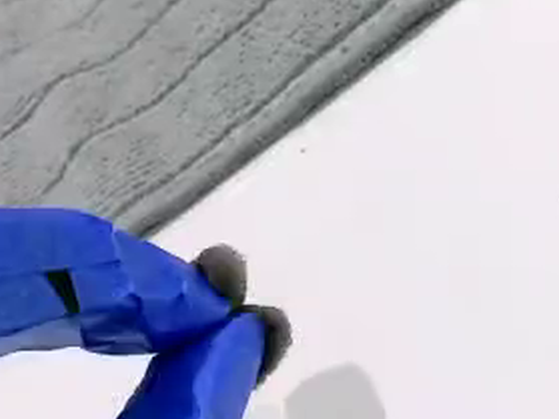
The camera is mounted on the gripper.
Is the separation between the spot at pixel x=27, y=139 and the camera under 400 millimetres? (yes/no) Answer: Yes.
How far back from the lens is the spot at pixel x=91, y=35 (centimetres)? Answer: 26.5 centimetres.
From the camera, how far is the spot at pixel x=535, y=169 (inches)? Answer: 5.7 inches.
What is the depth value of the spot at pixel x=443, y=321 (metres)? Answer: 0.148 metres.
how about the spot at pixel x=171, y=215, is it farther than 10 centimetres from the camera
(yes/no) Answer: Yes.
